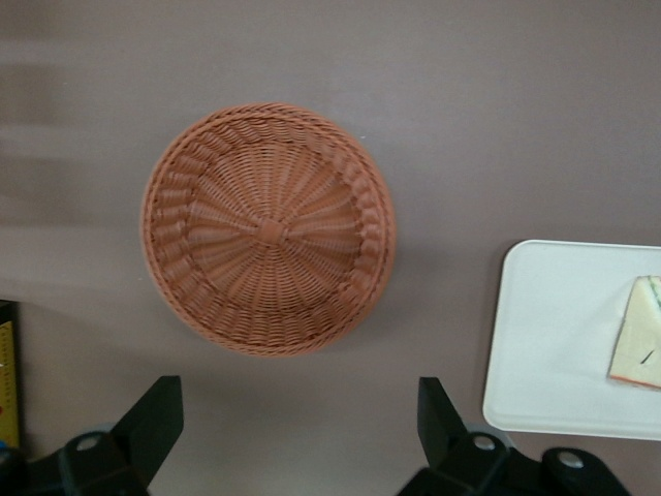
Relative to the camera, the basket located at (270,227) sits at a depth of 0.496 m.
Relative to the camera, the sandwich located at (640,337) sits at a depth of 0.516 m.
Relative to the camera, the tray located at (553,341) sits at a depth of 0.527 m.
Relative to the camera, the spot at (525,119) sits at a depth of 0.473 m.
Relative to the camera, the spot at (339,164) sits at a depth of 0.467 m.
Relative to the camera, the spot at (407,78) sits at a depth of 0.467 m.
